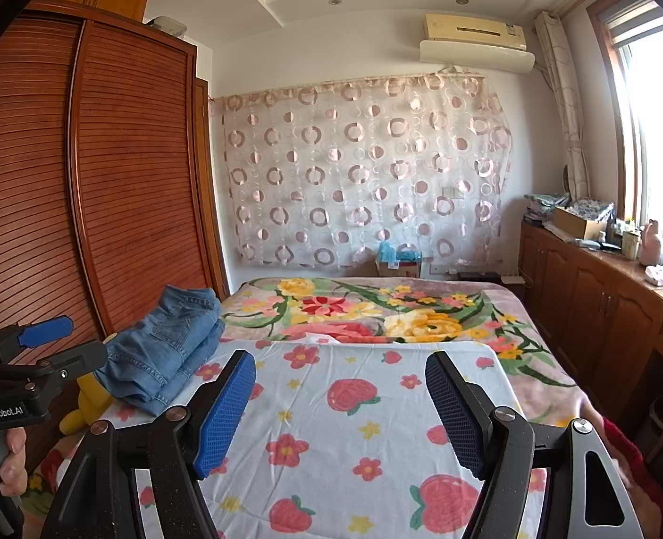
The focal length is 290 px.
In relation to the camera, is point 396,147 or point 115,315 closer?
point 115,315

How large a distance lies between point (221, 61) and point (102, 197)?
175.4cm

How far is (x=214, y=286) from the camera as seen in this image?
136.6 cm

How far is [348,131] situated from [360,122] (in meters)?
0.10

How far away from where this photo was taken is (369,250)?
6.762 feet

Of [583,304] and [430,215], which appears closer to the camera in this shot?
[583,304]

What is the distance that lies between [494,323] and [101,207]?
142.9 cm

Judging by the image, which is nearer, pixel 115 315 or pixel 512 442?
pixel 512 442

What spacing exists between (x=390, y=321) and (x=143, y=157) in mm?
1116

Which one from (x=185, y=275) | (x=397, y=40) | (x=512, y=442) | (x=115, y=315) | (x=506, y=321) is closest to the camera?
(x=512, y=442)

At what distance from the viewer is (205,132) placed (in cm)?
189.2

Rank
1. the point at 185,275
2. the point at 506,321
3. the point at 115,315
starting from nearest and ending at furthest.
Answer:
1. the point at 115,315
2. the point at 506,321
3. the point at 185,275

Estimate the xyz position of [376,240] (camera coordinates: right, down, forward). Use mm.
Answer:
(310, -206, 2031)

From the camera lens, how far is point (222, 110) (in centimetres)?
188.3

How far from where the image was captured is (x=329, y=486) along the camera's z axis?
0.22 m

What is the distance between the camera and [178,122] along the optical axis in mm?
1043

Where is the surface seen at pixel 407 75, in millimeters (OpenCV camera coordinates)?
(497, -1305, 1623)

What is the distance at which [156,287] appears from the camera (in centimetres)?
98.3

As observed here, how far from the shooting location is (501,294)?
123.1 cm

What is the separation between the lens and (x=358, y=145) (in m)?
1.84

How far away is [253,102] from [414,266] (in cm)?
161.0

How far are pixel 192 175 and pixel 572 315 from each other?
1994 millimetres

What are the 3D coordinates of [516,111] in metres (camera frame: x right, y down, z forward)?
(1.268, -1.122, 1.535)
